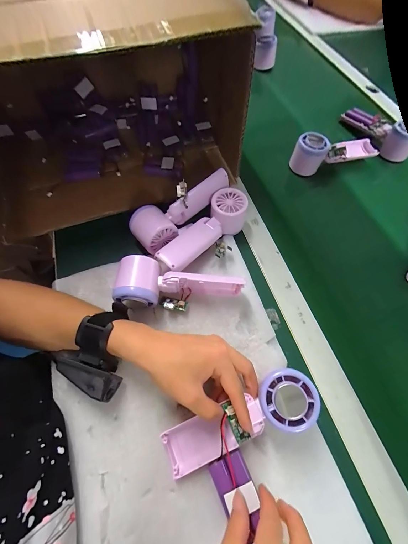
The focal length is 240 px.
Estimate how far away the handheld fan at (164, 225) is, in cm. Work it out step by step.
Edge pixels: (137, 240), (223, 169)
Physical size: about 16.9 cm
Size in the image = sqrt((223 - 137)^2 + (240 - 169)^2) = 112 px
Depth = focal length * physical size / size in the image = 240 * 16.9 / 112 = 36.2 cm
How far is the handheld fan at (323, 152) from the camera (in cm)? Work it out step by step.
Edge pixels: (288, 165), (370, 141)
Physical size: about 16.5 cm
Size in the image = sqrt((370 - 288)^2 + (165 - 141)^2) = 85 px
Depth = focal length * physical size / size in the image = 240 * 16.5 / 85 = 46.6 cm
